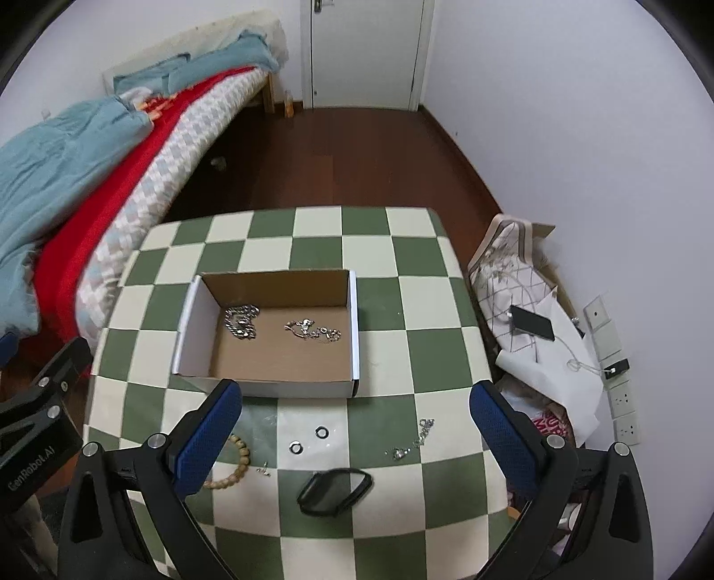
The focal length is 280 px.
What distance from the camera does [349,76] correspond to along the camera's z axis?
5.067 ft

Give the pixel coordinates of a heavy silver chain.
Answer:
[241,322]

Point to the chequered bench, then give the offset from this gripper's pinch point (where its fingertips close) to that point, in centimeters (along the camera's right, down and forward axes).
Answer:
[402, 312], offset (5.7, -2.4, 21.0)

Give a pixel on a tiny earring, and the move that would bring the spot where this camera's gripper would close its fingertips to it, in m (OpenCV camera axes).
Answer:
(263, 470), offset (-0.095, 0.135, 0.104)

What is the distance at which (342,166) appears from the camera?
126.0 cm

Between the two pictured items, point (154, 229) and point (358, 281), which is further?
point (154, 229)

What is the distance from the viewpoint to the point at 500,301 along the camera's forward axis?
639mm

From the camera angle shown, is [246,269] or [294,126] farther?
[294,126]

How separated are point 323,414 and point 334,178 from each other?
116.4cm

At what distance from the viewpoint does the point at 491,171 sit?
1.070 metres

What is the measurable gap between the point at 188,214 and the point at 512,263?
1.301 metres

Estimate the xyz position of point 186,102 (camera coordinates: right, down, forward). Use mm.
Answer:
(-691, -821, 737)

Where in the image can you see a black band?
(335, 486)

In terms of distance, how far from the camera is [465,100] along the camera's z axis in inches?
44.59

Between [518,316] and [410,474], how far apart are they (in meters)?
0.534

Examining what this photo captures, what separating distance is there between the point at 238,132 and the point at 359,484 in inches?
80.54

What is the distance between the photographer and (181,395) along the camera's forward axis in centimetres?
26.6

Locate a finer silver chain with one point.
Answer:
[315,331]

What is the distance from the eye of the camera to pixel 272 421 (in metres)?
0.263

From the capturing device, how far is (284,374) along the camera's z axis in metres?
0.290

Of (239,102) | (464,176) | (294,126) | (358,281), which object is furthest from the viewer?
(294,126)

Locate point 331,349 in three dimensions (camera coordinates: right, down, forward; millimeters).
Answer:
(-27, 52, 308)
